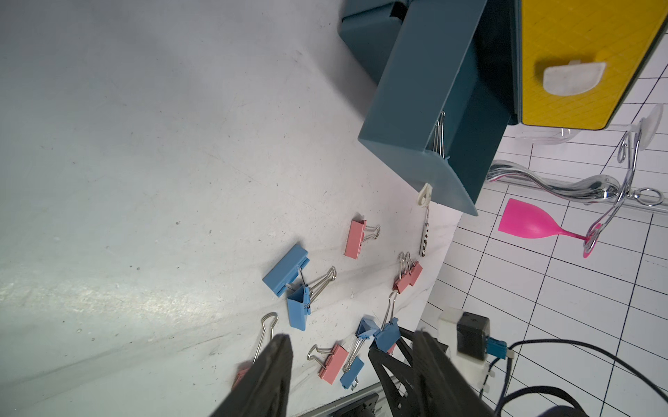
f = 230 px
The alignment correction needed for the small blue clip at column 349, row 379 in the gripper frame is 0.7 centimeters right and 38.4 centimeters down.
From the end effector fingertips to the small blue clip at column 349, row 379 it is 43.2 centimeters.
